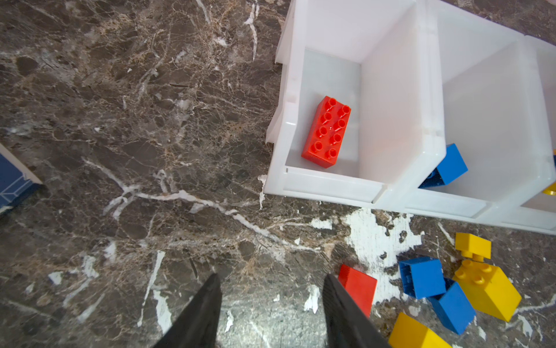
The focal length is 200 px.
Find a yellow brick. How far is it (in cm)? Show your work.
Position in the image: (493, 295)
Edges: (478, 310), (495, 266)
Size in the image = √((495 − 478)² + (310 − 266)²) = 47 px
Actual size ≈ 5.0 cm
Distance from the camera = focal length × actual size ÷ size in the image = 200 × 5.0 ÷ 47 = 21.3 cm
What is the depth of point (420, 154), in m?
0.151
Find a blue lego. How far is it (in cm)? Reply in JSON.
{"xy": [421, 270], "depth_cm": 20.4}
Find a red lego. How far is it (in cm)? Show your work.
Position in the image: (323, 144)
Edges: (316, 164), (337, 101)
Size in the image = √((337 − 316)² + (164 − 101)²) = 66 px
Actual size ≈ 6.7 cm
Distance from the camera = focal length × actual size ÷ size in the image = 200 × 6.7 ÷ 66 = 20.3 cm
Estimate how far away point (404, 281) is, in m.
0.214
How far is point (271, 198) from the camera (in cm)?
19.9
